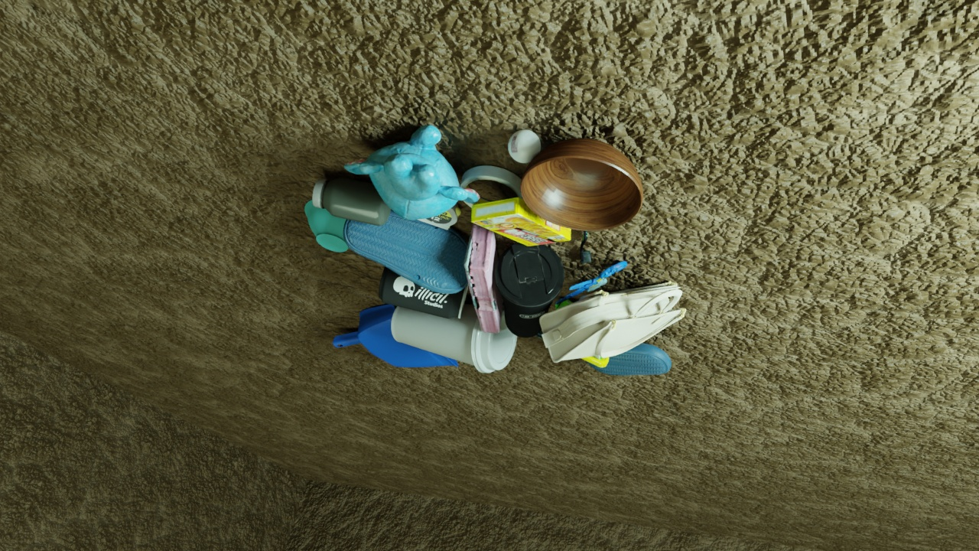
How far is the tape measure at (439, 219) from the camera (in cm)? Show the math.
Opposite edges: (418, 220), (457, 207)
Real span across the line of sight ≈ 6.1 cm
Span in the image = √((457 − 418)² + (220 − 207)²) = 41 px
Focal length ≈ 700 px
Depth = focal length × real span / span in the image = 700 × 6.1 / 41 = 104.1 cm
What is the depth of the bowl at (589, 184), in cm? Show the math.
Opposite edges: (520, 184), (642, 184)
Real span across the line of sight ≈ 14.9 cm
Span in the image = 642 − 520 = 122 px
Depth = focal length × real span / span in the image = 700 × 14.9 / 122 = 85.5 cm
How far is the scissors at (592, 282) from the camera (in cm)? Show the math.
Opposite edges: (558, 300), (627, 265)
Real span across the line of sight ≈ 12.1 cm
Span in the image = √((627 − 558)² + (300 − 265)²) = 77 px
Depth = focal length × real span / span in the image = 700 × 12.1 / 77 = 110.0 cm
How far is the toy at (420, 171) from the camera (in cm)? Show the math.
Opposite edges: (350, 172), (438, 129)
Real span across the line of sight ≈ 12.6 cm
Span in the image = √((438 − 350)² + (172 − 129)²) = 98 px
Depth = focal length × real span / span in the image = 700 × 12.6 / 98 = 90.0 cm
